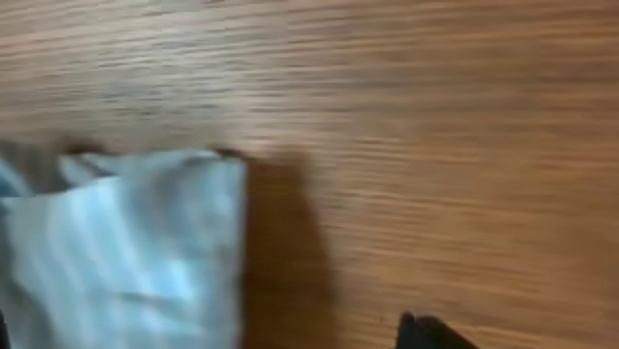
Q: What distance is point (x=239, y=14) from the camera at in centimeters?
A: 19.1
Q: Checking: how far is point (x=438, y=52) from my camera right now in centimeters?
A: 16.9
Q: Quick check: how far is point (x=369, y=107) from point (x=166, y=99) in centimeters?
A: 6.9
